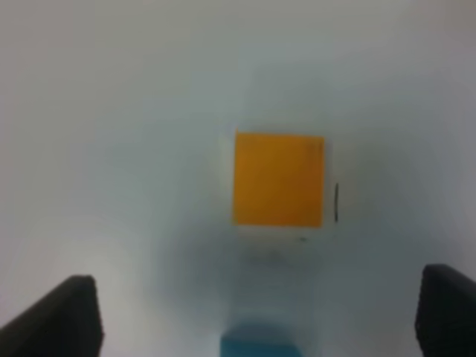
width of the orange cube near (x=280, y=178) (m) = 0.039
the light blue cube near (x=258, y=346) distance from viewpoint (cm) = 22.1
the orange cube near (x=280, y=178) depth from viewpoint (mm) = 192
